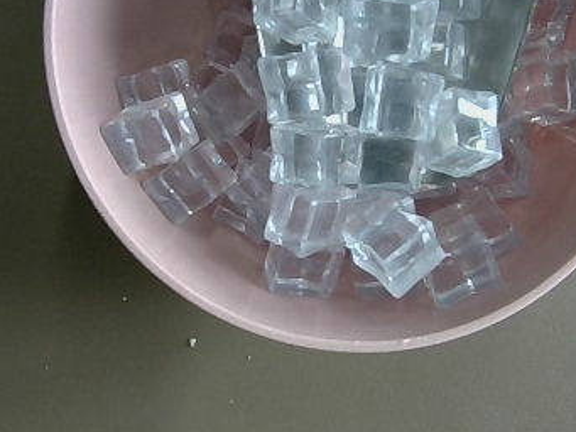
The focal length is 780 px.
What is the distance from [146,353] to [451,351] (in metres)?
0.134

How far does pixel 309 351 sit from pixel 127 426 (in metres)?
0.085

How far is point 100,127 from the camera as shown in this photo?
26.8cm

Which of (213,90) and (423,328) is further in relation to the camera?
(213,90)

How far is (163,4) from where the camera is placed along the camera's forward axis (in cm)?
30.2

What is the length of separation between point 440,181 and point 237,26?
0.106 metres

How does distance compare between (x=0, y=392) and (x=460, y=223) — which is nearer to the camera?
(x=460, y=223)

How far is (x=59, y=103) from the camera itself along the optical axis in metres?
0.250

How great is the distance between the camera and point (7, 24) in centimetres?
33.8

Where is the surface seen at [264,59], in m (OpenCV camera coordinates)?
(-0.008, -0.051, 0.256)

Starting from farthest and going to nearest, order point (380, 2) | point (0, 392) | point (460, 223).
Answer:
point (0, 392)
point (460, 223)
point (380, 2)

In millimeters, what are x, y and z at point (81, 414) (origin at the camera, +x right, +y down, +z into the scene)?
(-89, 86, 340)

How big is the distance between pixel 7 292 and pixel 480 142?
0.210 m

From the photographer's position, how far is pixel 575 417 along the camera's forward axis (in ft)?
1.136

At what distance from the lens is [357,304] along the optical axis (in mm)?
273

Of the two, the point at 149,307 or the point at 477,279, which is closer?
the point at 477,279

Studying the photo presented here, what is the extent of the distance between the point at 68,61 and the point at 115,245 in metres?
0.106

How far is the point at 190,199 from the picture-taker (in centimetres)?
28.4

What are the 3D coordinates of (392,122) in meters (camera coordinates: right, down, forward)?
(0.034, -0.031, 0.256)

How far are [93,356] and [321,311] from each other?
121mm

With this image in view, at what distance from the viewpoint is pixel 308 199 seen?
26.5 centimetres

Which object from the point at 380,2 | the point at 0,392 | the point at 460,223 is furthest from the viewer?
the point at 0,392

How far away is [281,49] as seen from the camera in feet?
0.849
